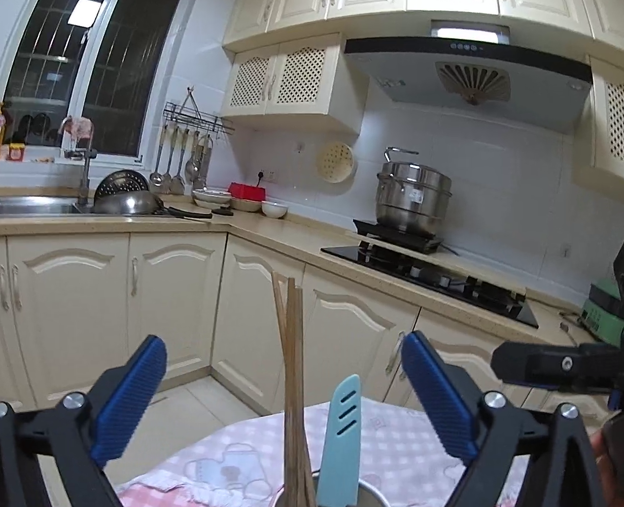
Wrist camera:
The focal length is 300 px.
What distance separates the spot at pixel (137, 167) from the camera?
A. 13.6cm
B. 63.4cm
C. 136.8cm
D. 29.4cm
C
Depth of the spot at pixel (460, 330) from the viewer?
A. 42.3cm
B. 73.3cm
B
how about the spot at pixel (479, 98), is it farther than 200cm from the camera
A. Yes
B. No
B
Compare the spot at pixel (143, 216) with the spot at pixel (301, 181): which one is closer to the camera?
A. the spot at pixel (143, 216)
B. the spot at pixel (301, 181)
A
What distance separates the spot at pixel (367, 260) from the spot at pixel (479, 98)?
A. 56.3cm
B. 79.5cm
B
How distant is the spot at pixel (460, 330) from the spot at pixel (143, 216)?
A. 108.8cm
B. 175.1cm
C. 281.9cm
A
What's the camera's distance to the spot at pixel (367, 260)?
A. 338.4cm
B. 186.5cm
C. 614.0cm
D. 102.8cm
D
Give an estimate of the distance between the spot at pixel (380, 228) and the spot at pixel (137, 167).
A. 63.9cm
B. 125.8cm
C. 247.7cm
B
